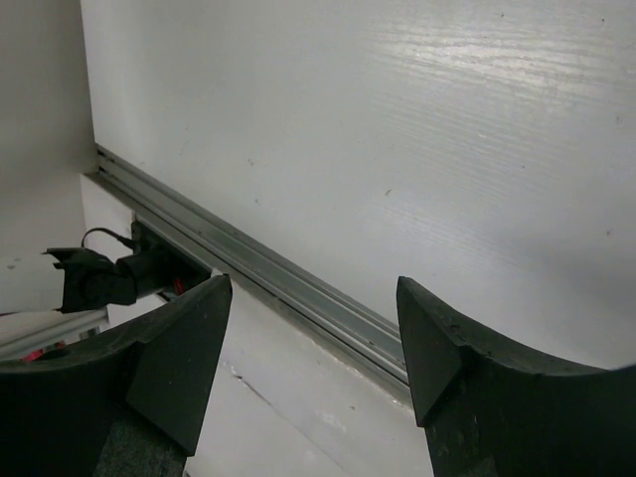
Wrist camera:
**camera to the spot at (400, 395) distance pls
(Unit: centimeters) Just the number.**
35.0

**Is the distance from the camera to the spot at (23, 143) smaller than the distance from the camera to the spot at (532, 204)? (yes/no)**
no

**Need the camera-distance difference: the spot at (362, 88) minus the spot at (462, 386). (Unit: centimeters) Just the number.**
21.9

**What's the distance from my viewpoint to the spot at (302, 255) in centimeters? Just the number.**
38.8

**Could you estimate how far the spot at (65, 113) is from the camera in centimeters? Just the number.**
63.9

